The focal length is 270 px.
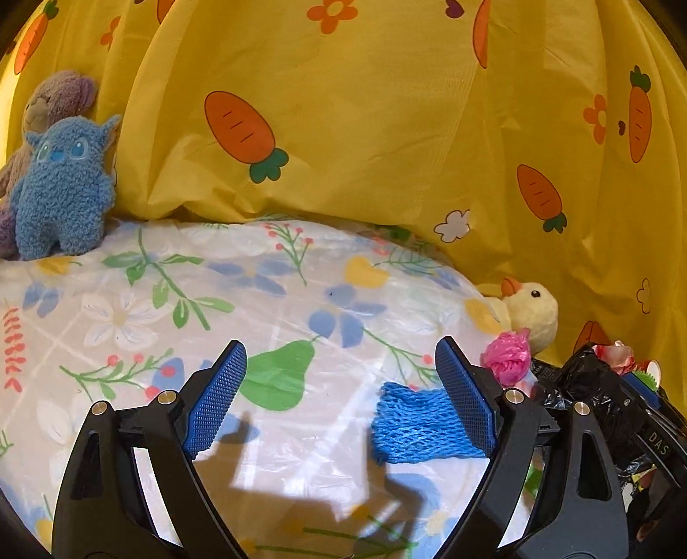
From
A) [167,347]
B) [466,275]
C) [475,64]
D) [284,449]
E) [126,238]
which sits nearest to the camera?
[284,449]

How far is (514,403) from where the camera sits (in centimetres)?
6.4

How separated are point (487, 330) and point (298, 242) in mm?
293

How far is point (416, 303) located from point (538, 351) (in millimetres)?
303

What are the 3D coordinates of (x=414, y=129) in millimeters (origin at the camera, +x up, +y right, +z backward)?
(185, 88, -287)

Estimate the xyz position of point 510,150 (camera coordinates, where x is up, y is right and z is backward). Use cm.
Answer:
(24.0, 31.6, -39.2)

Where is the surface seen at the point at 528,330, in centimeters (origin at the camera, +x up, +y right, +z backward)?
(-7.1, 25.1, -29.7)

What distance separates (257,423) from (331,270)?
0.231 m

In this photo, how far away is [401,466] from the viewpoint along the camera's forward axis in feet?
0.537

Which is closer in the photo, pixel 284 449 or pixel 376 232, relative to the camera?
pixel 284 449

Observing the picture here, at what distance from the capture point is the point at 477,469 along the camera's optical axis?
0.541ft

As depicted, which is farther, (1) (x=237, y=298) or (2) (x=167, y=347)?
(1) (x=237, y=298)

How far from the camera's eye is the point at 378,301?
0.327m

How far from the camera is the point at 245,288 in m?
0.290

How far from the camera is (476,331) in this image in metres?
0.323

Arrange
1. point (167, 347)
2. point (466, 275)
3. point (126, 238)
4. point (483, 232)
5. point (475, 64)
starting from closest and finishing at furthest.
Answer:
point (167, 347) < point (475, 64) < point (126, 238) < point (483, 232) < point (466, 275)

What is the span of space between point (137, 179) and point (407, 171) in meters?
0.362

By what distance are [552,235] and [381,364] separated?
19.34 inches

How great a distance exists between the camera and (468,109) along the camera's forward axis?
0.260 meters

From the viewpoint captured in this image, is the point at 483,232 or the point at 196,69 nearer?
the point at 196,69

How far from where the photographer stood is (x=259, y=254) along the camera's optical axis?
340mm

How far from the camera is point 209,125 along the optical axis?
0.304m

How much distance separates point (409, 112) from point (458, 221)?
181 millimetres
